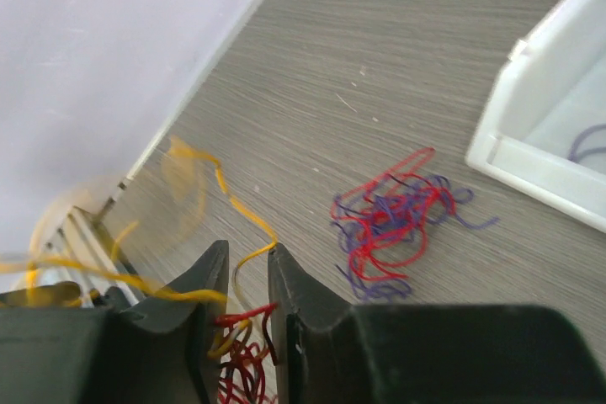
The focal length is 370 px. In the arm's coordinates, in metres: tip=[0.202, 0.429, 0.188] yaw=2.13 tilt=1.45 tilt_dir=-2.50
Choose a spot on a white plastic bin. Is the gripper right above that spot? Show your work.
White plastic bin: pixel (551, 101)
Where the gripper would land: (374, 330)
Error right in the picture ≈ 0.157 m
Error up in the picture ≈ 0.133 m
Picture right, in the arm's axes = (cos(yaw), sin(yaw)) = (cos(2.13), sin(2.13)) = (-0.531, 0.848)
Picture up, in the arm's axes = (-sin(yaw), cos(yaw)) = (-0.848, -0.531)
Move = error right * picture right + error up * picture up = 0.157 * (-0.531, 0.848) + 0.133 * (-0.848, -0.531) = (-0.196, 0.063) m
Target = tip + move = (0.202, 0.429) + (-0.196, 0.063) = (0.006, 0.492) m
Distance to move = sqrt((-0.196)^2 + 0.063^2) = 0.206 m
Lined up (within 0.02 m)? 0.206 >= 0.02, so no
